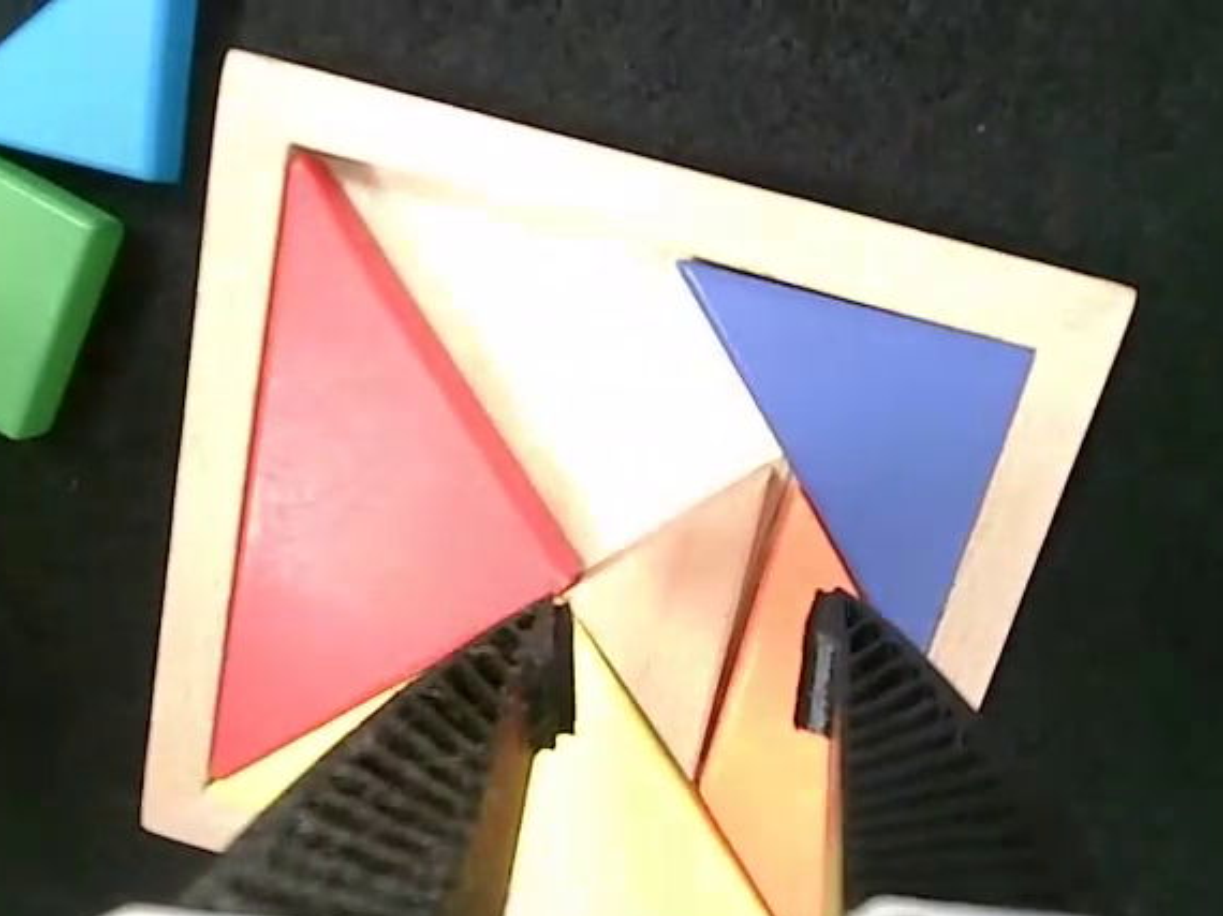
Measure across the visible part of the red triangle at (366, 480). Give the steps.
Real span ≈ 4.4 cm
Endpoints: (246, 464), (546, 504)
Span in pixels = √((546 − 246)² + (504 − 464)²) = 303 px
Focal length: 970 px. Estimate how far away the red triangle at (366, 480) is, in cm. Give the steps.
Depth = focal length × real span / span in pixels = 970 × 4.4 / 303 = 14.1 cm
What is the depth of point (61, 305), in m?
0.14
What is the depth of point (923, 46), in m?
0.13
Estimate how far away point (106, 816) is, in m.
0.17
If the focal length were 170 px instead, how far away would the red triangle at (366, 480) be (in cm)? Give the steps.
Depth = focal length × real span / span in pixels = 170 × 4.4 / 303 = 2.5 cm
